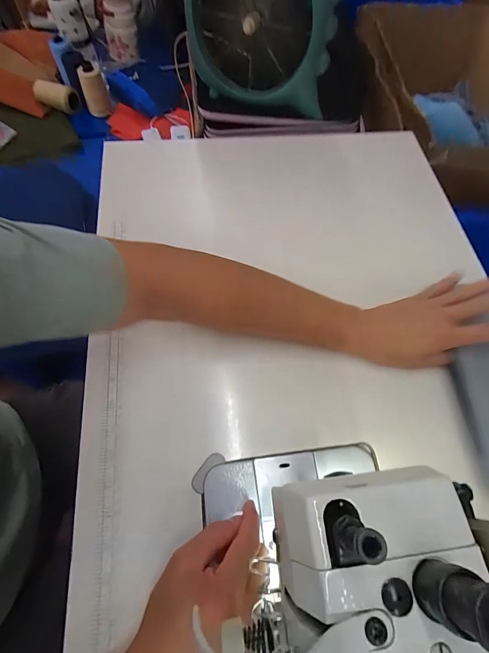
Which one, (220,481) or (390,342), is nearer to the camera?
(220,481)

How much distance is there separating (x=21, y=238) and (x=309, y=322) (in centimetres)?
26.7

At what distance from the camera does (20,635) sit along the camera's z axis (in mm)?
426

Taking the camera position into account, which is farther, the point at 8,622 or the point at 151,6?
the point at 151,6

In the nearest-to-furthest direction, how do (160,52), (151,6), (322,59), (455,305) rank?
1. (455,305)
2. (322,59)
3. (160,52)
4. (151,6)

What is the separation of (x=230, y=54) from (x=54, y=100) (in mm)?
570

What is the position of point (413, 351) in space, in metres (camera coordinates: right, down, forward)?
(0.188, 0.028, 0.366)

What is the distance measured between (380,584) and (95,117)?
1.16 metres

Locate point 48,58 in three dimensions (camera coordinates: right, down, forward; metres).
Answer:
(-0.570, -0.779, 0.956)

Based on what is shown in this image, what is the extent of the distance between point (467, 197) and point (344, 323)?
1.959 ft

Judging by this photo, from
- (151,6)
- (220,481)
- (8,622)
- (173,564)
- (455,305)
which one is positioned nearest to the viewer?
(173,564)

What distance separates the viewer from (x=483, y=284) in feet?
1.23

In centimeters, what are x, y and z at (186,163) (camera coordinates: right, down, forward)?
(-9.9, -27.6, 55.9)

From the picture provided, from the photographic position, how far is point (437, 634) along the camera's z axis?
0.12 metres

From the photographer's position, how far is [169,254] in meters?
0.32

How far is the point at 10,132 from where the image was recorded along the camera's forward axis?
2.959 ft

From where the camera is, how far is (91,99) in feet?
2.94

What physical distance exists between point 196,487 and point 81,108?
1.07 meters

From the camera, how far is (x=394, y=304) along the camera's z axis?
39.4 centimetres

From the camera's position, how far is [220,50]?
25.70 inches

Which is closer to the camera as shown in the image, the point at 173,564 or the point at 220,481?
the point at 173,564

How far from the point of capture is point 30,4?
4.512 ft

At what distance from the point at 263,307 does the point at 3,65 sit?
121.1cm
